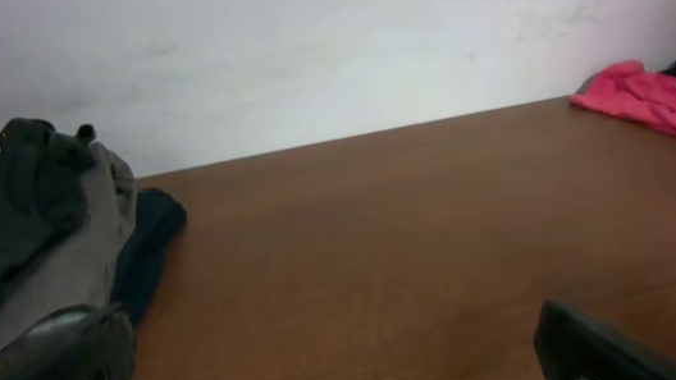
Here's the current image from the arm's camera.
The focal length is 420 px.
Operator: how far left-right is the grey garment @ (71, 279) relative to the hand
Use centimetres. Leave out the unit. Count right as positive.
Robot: -19.2
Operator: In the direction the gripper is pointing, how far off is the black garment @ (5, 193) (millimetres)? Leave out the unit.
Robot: 210
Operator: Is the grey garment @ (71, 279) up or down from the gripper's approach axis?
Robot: down
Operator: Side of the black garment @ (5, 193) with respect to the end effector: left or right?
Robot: left
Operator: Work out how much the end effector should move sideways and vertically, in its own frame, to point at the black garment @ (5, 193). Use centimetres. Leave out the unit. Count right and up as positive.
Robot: -25.9, -8.1
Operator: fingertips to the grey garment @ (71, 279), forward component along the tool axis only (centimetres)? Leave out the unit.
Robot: 16.3
